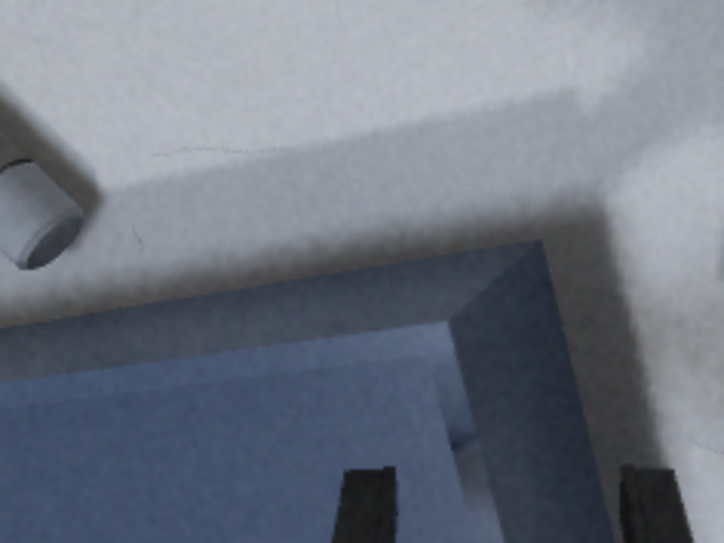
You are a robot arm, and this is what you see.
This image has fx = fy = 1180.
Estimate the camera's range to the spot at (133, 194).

Estimated at 18.9 cm.

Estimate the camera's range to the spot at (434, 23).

Estimated at 15.9 cm.

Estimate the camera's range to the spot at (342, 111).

Estimated at 16.9 cm.

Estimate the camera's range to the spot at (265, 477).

Estimated at 19.0 cm.

